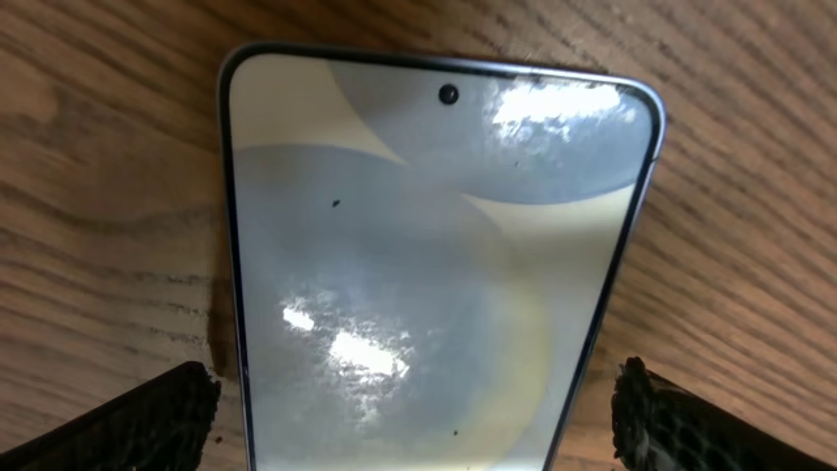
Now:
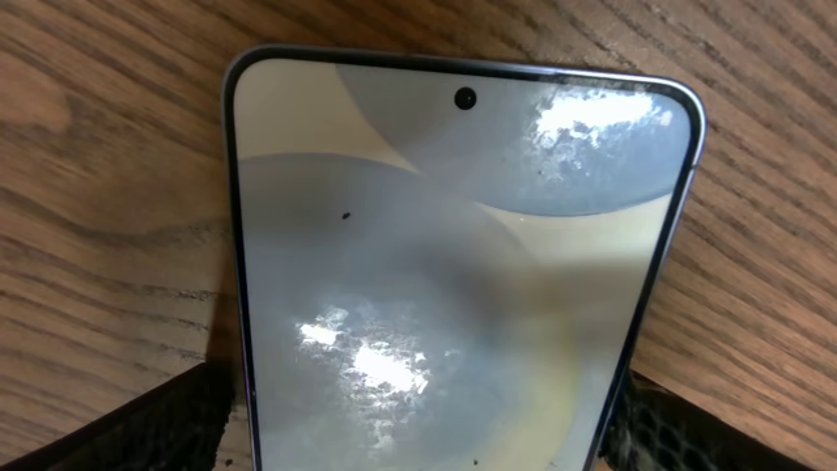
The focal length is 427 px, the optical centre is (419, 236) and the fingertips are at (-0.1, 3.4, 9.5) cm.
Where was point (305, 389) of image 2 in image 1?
[295, 366]
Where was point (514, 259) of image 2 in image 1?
[492, 243]
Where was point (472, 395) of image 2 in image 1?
[453, 370]
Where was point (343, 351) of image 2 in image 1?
[332, 330]
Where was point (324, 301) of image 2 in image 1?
[315, 284]
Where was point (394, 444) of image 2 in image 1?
[380, 417]
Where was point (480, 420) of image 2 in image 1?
[460, 394]
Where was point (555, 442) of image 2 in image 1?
[527, 409]
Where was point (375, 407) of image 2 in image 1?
[363, 383]
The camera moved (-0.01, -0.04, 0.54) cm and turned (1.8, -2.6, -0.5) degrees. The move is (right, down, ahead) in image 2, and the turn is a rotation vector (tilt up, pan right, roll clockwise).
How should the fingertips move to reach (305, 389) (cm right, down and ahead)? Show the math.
Match in image 1: (295, 366)
Lens distortion: small
Without the rotation = (295, 366) rotated by (-1.8, 2.6, 0.5) degrees = (313, 378)
Parallax in y = 378 - 389 = -11 px
Pixels from centre = 378 - 236 = 142 px
Depth = (focal length · move down - pixels from centre · move ahead) / parallax = (427 · (-0.04) - 142 · 0.54) / (-11) = (-17.08 - 76.68) / (-11) = -93.76 / (-11) = 8.5 cm
Right of the camera = (x - centre x) · depth / focal length = (305 - 419) · 8.5 / 427 = -2.3 cm
Down from the camera = (y - centre y) · depth / focal length = (389 - 236) · 8.5 / 427 = 3.0 cm
Offset = (right, down, depth) - fingertips = (-2.3, 3.0, 8.5) - (-0.1, 3.4, 9.5) = (-2.2, -0.4, -1.0) cm
If I closed now, would that point be between the fingertips? maybe
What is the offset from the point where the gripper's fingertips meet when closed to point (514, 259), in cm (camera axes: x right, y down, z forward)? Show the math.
Match in image 1: (492, 243)
Lens distortion: small
Without the rotation = (492, 243) rotated by (-1.8, 2.6, 0.5) degrees = (512, 257)
Parallax in x = 512 - 514 = -2 px, too small to triangulate
Depth by eye ≈ 7.6 cm
Right of the camera = (x - centre x) · depth / focal length = (514 - 419) · 7.6 / 427 = 1.7 cm
Down from the camera = (y - centre y) · depth / focal length = (259 - 236) · 7.6 / 427 = 0.4 cm
Offset = (right, down, depth) - fingertips = (1.7, 0.4, 7.6) - (-0.1, 3.4, 9.5) = (1.8, -3.0, -1.9) cm
If I closed now, would that point be between the fingertips? no
